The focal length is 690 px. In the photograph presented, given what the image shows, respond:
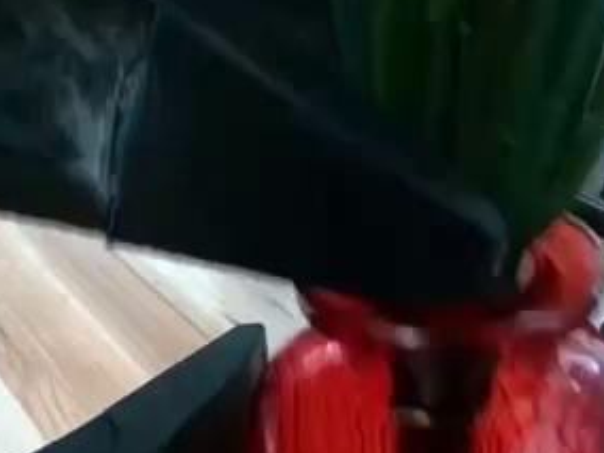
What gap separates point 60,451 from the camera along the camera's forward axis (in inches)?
2.62

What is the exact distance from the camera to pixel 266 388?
0.08 metres

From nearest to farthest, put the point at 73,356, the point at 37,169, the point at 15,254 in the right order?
the point at 37,169, the point at 73,356, the point at 15,254

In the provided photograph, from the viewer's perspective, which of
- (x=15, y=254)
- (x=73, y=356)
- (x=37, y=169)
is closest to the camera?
(x=37, y=169)

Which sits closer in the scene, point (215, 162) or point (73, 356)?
point (215, 162)

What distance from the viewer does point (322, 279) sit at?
7.2cm

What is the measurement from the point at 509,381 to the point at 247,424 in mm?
36

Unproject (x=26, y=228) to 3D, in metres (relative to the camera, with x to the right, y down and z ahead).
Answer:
(-0.135, 0.001, 0.355)

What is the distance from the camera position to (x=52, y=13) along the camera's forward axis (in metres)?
0.06

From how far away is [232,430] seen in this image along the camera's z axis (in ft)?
0.28

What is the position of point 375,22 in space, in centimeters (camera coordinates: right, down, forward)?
(0.8, -2.2, 7.4)

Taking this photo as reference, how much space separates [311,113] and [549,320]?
0.112ft

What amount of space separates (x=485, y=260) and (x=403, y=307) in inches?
0.40

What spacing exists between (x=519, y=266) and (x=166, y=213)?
0.127 ft

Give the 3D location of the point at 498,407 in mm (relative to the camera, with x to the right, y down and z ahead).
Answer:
(21, 20, 72)

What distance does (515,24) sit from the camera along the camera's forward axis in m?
0.07

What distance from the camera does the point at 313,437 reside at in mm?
77

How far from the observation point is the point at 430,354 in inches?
2.90

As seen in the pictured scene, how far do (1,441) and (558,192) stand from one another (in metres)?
0.20

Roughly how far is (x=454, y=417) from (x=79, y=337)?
232mm

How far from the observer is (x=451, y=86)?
7.3cm

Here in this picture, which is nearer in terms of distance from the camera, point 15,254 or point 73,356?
point 73,356

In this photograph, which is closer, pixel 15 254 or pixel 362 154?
pixel 362 154
